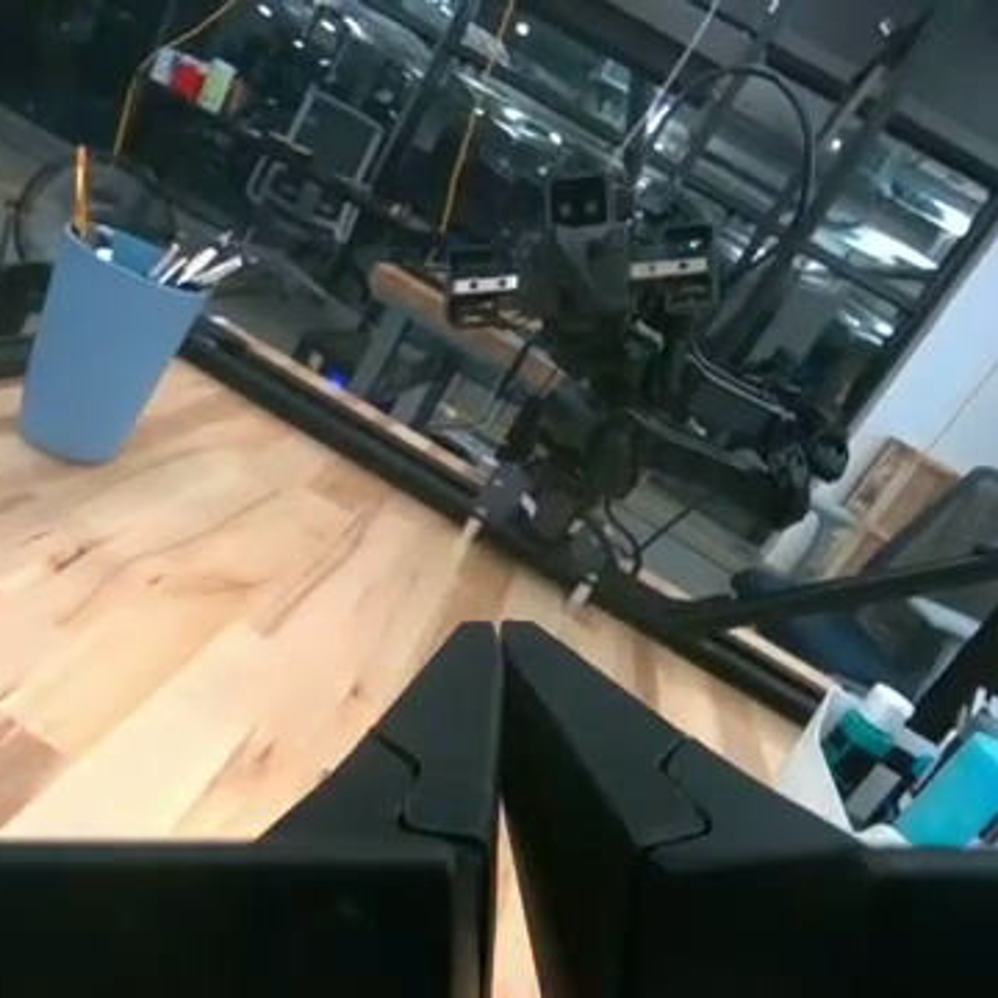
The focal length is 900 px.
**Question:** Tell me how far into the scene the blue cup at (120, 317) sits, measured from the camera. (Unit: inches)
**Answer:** 19.0 inches

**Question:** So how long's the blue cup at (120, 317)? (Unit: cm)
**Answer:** 13.8 centimeters

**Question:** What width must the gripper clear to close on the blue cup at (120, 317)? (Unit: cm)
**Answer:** 6.9 centimeters

